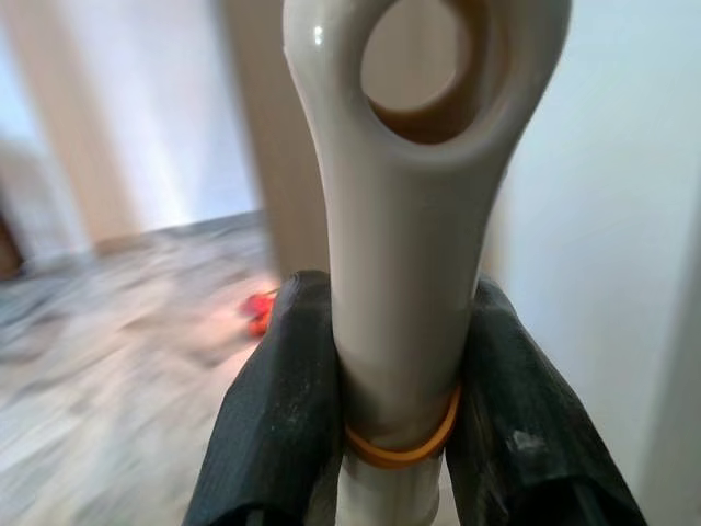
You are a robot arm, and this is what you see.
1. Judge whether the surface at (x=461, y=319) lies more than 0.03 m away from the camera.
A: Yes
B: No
A
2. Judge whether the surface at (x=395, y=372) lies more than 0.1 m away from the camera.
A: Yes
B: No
B
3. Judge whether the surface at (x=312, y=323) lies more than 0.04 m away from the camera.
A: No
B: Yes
B
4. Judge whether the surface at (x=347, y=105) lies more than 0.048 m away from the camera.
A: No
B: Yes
B
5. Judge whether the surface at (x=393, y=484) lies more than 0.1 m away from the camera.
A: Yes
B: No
B
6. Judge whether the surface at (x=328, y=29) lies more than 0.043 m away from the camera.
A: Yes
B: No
A
